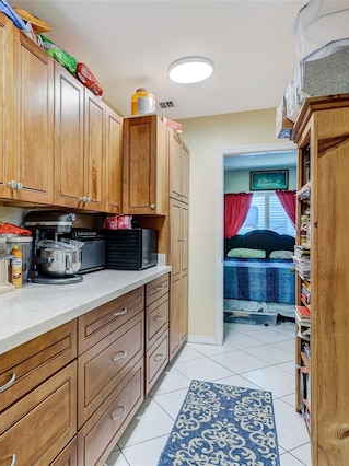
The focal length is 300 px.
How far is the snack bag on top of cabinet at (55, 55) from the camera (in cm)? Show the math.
Edges: (38, 36), (76, 69)
True span ≈ 27.8 cm
Span in pixels = sqrt((76 - 38)^2 + (69 - 36)^2) = 50 px
Depth = focal length * true span / span in pixels = 300 * 27.8 / 50 = 166.8 cm
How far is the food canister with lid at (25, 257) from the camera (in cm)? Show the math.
Edges: (23, 235), (23, 283)
True span ≈ 27.1 cm
Span in pixels = 283 - 235 = 48 px
Depth = focal length * true span / span in pixels = 300 * 27.1 / 48 = 169.4 cm
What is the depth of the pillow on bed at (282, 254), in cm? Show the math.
Edges: (269, 254), (293, 254)
True span ≈ 34.3 cm
Span in pixels = 293 - 269 = 24 px
Depth = focal length * true span / span in pixels = 300 * 34.3 / 24 = 428.8 cm
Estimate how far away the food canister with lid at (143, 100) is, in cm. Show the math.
Edges: (143, 88), (143, 115)
True span ≈ 22.4 cm
Span in pixels = 115 - 88 = 27 px
Depth = focal length * true span / span in pixels = 300 * 22.4 / 27 = 248.9 cm
